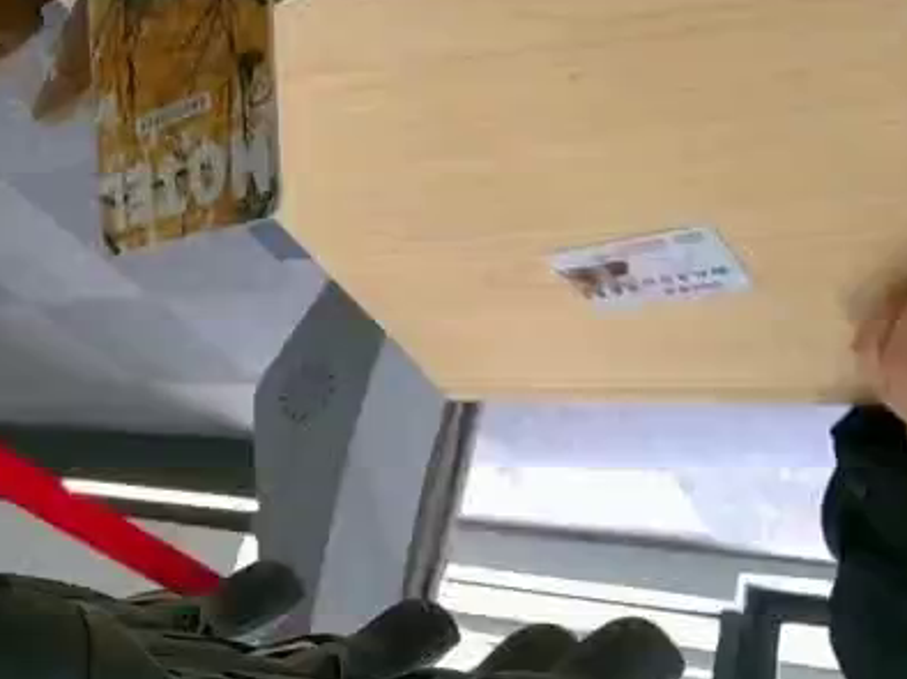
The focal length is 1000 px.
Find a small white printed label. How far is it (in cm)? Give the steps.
Pixel: (652, 265)
Edge pixels: (569, 282), (737, 256)
Apparent span = sqrt((737 - 569)^2 + (282 - 256)^2) = 170 px
Actual span: about 8.3 cm
Depth = focal length * actual span / apparent span = 1000 * 8.3 / 170 = 48.8 cm
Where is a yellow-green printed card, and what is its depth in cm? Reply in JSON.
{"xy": [185, 60], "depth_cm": 17.3}
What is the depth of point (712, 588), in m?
3.36
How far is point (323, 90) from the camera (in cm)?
41.0
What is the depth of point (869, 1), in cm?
30.2
